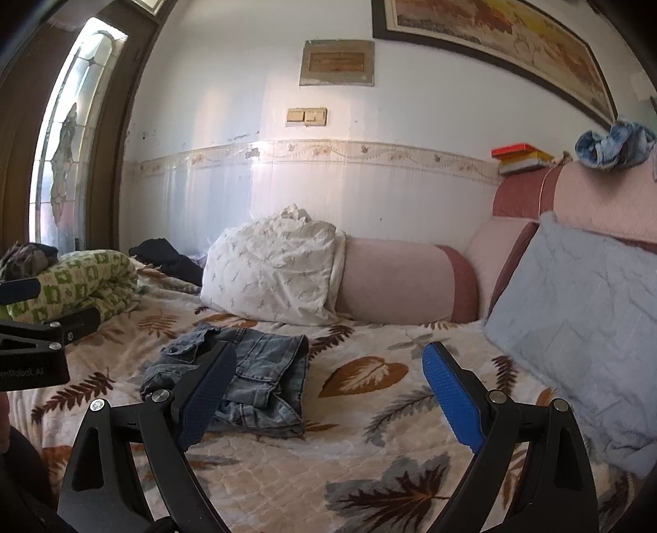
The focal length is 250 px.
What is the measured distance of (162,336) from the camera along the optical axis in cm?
44.7

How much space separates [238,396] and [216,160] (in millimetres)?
1052

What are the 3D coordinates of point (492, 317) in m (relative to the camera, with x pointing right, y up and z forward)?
(0.449, -0.120, 0.570)

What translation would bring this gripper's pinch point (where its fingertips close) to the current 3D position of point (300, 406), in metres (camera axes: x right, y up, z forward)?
(-0.033, -0.125, 0.146)

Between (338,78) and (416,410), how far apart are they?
3.830ft

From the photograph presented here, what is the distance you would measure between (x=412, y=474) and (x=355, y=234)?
85.5 cm

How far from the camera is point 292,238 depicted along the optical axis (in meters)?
0.723

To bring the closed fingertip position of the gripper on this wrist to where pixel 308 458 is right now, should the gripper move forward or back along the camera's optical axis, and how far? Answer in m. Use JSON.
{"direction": "forward", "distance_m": 0.106}

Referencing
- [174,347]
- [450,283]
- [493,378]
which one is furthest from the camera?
[450,283]

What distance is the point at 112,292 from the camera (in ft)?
1.613

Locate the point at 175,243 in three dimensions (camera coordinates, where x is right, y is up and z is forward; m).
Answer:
(-0.744, 0.148, 1.081)

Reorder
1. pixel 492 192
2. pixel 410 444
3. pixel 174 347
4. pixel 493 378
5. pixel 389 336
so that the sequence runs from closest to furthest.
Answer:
pixel 410 444 < pixel 174 347 < pixel 493 378 < pixel 389 336 < pixel 492 192

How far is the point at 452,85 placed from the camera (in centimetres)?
77.8

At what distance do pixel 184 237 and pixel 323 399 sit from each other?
1050 millimetres

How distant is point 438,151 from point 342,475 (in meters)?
1.058

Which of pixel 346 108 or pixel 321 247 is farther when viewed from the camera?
pixel 346 108

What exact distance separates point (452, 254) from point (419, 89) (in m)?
0.722

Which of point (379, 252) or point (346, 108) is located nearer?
point (379, 252)

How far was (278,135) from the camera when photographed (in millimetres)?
928

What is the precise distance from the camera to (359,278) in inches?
27.59

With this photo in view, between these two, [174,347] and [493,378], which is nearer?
[174,347]

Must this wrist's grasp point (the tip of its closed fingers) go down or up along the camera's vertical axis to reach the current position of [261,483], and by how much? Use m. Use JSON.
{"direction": "down", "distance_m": 0.184}

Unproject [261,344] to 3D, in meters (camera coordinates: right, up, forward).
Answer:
(-0.104, -0.114, 0.387)

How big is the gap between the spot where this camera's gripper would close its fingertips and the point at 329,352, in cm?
38.6

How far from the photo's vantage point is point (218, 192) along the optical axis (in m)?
1.006

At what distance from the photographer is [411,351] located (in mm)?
511

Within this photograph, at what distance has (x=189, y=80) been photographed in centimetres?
90.1
